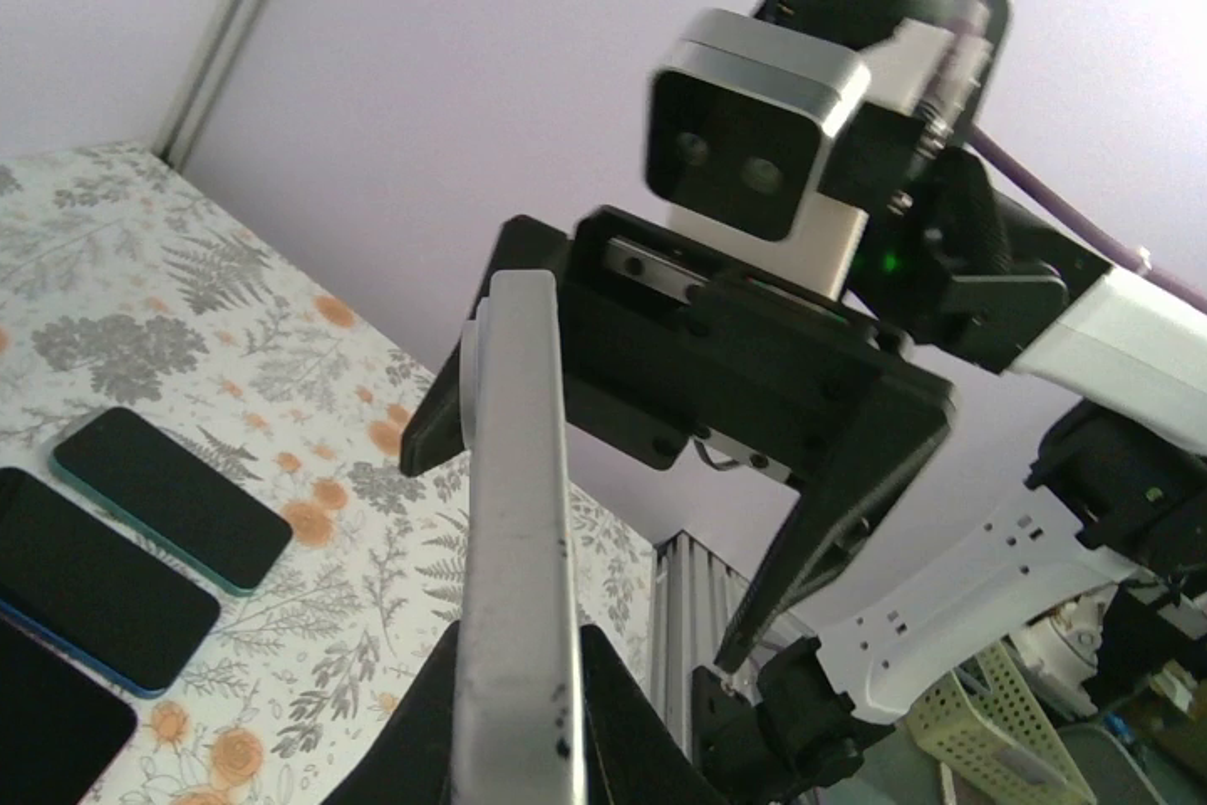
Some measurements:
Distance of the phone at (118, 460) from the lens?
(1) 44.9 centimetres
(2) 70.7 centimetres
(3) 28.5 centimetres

1

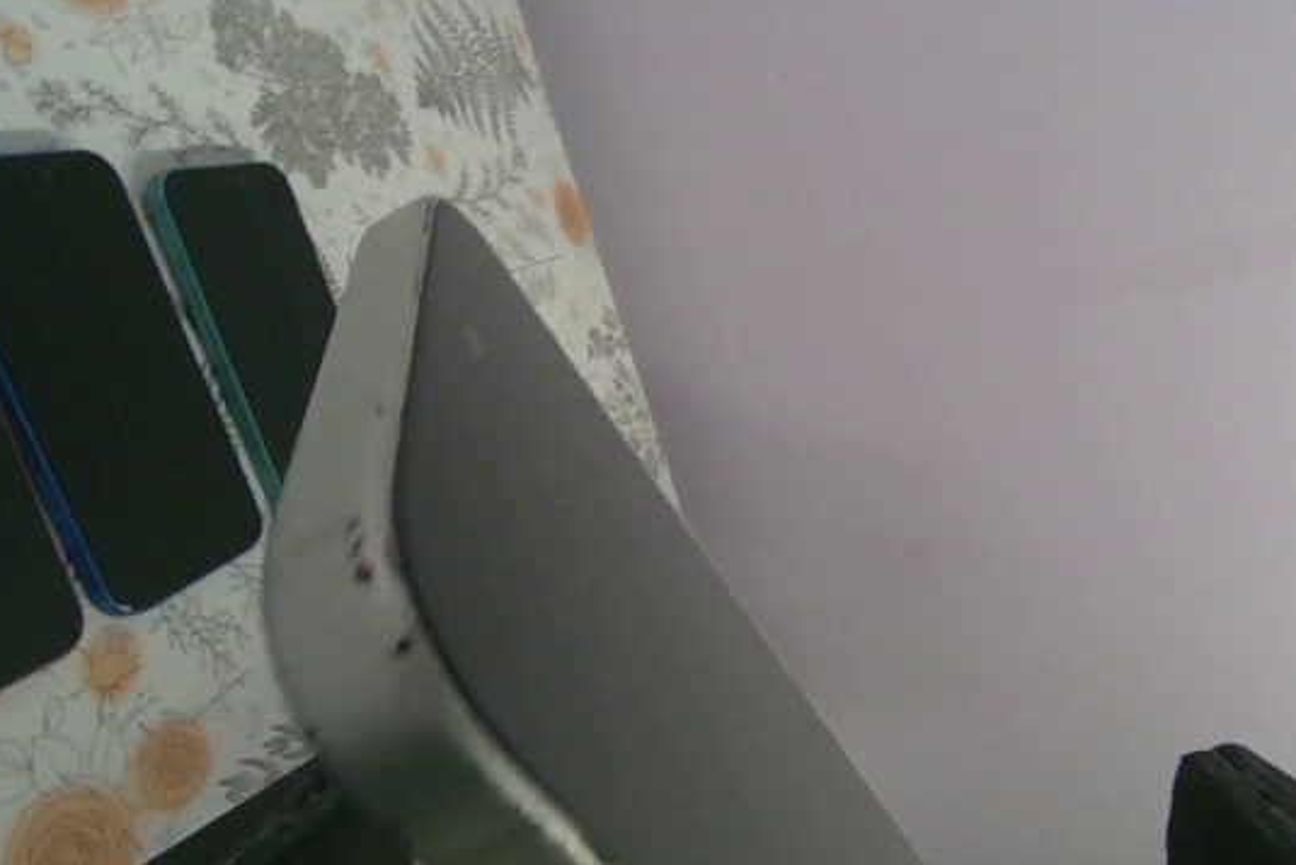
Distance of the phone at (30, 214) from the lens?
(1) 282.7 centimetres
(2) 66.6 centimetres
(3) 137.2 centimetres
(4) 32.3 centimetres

4

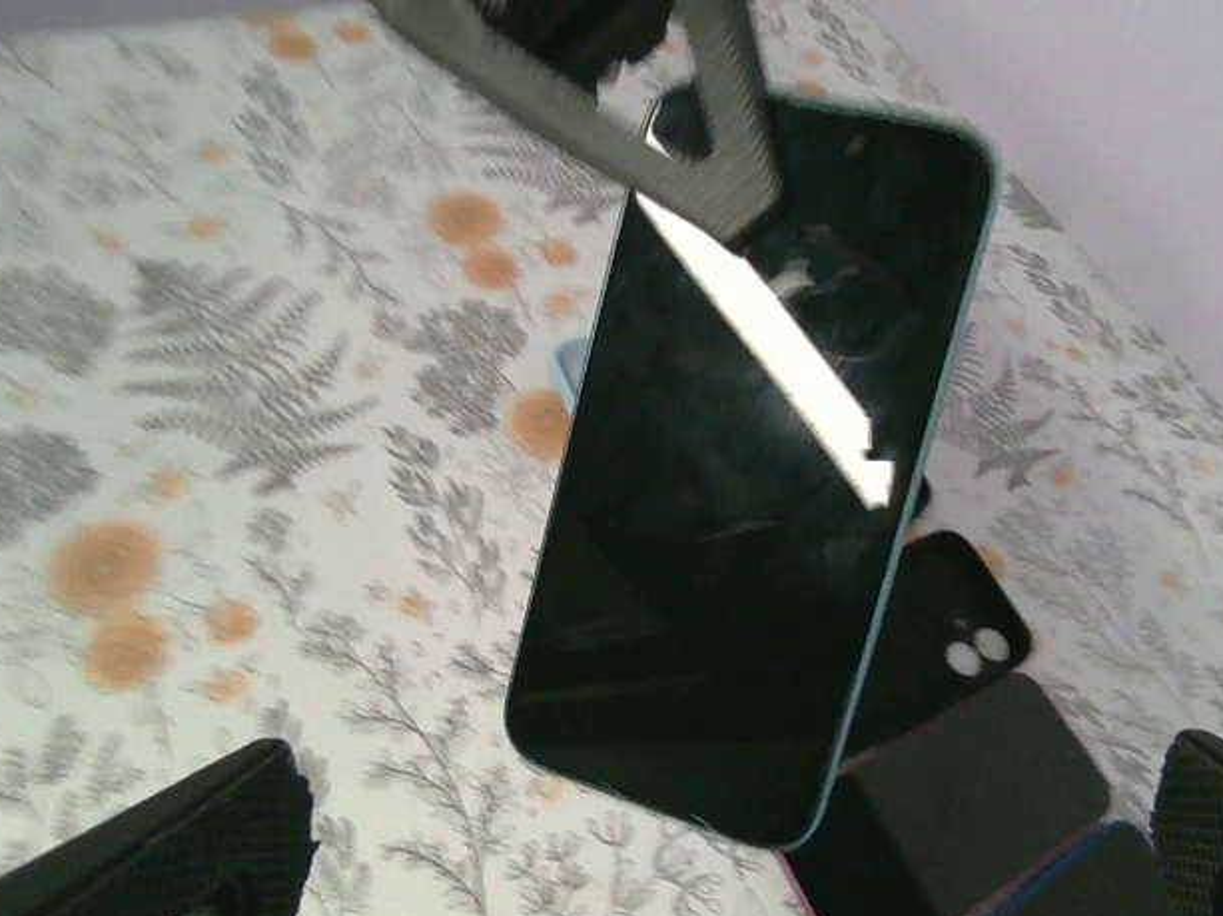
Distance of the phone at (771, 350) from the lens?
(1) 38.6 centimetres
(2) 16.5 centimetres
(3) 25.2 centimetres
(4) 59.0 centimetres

2

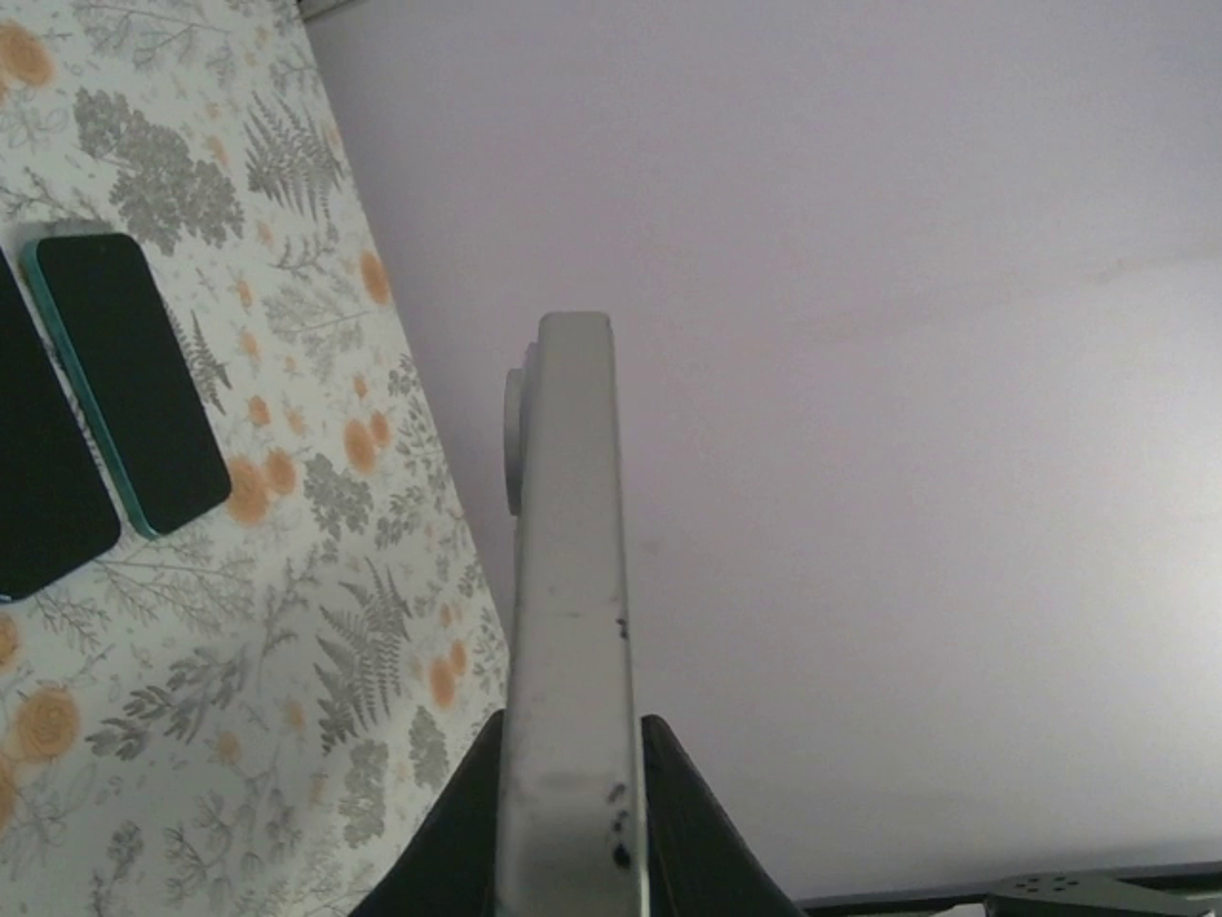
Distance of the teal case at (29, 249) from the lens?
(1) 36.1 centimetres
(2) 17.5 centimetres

1

